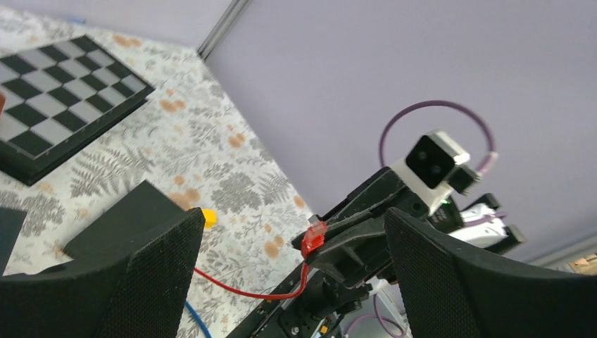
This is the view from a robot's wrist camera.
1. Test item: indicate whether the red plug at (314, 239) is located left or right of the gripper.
Right.
